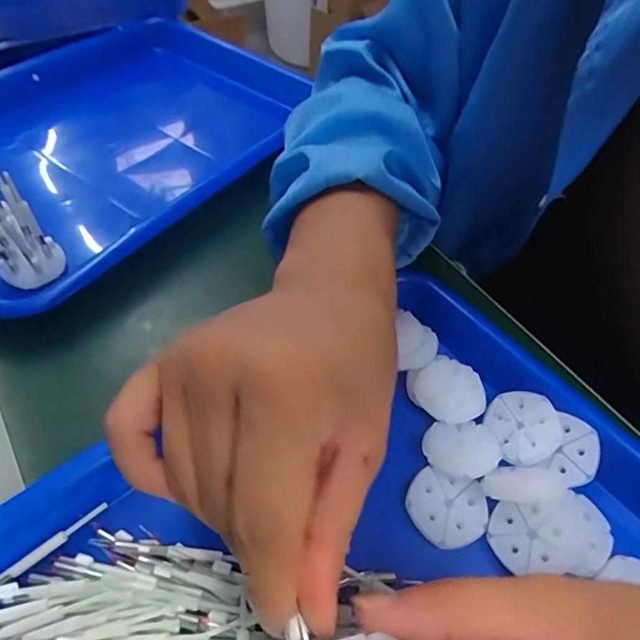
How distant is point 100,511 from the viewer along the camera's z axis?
0.760ft

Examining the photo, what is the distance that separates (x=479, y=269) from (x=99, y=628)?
318 millimetres

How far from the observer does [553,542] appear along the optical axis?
0.743 feet

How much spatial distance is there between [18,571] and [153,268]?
198 millimetres

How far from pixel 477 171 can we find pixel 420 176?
0.121ft

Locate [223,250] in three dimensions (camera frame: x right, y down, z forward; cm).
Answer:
(-7.2, -5.1, 36.6)

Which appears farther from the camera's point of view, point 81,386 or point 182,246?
point 182,246

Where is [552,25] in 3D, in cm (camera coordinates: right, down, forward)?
(11.3, -14.3, 24.0)

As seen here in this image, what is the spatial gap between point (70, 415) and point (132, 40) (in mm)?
417

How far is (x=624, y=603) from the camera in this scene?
0.154 m

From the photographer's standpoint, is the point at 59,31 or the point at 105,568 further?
the point at 59,31

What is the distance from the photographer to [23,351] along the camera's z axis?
298mm

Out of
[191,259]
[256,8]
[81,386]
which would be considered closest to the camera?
[81,386]

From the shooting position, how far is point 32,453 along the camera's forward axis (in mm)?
258

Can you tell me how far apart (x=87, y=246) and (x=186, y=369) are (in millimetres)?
239

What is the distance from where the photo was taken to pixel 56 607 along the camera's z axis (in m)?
0.202

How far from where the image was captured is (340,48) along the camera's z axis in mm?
344

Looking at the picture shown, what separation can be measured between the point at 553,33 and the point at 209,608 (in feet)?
1.023

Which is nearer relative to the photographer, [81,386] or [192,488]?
[192,488]

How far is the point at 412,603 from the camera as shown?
0.507ft

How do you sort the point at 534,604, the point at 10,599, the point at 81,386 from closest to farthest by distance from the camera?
1. the point at 534,604
2. the point at 10,599
3. the point at 81,386

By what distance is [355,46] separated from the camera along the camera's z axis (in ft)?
1.093

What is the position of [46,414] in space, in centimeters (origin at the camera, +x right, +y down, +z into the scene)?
(-15.1, 5.2, 27.3)
